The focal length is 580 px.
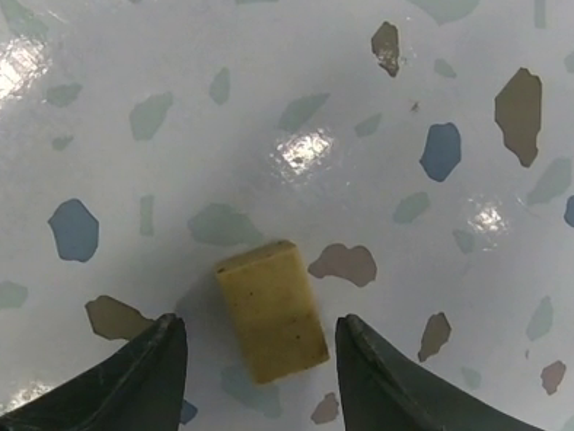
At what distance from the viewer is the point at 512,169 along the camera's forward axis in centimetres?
16.7

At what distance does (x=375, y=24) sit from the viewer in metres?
0.153

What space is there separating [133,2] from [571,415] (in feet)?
0.588

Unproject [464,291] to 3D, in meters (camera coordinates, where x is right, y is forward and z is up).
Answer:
(0.052, 0.169, -0.023)

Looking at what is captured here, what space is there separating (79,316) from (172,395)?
3.7 centimetres

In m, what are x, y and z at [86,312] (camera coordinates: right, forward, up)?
(-0.052, 0.146, -0.025)

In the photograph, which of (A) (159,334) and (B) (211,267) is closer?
(A) (159,334)

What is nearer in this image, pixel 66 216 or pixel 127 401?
pixel 127 401

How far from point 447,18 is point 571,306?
0.094 m

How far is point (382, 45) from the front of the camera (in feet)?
0.507

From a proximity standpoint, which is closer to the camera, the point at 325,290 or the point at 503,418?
the point at 503,418

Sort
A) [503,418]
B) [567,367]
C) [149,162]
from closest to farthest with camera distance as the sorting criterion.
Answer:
1. [503,418]
2. [149,162]
3. [567,367]

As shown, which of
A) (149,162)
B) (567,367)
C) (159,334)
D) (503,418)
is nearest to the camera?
(503,418)

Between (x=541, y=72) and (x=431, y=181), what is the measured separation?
0.043 meters

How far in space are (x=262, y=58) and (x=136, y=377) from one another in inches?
3.43

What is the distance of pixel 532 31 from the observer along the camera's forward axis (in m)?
0.163

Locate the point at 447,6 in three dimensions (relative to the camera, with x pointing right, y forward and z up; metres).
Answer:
(0.042, 0.157, 0.055)

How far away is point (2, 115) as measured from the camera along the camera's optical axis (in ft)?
0.446

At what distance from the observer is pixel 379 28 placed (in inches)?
6.05

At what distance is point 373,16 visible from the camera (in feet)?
0.502

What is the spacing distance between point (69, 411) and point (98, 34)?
0.306ft

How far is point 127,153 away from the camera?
14.3cm

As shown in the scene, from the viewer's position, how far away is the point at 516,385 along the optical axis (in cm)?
17.7
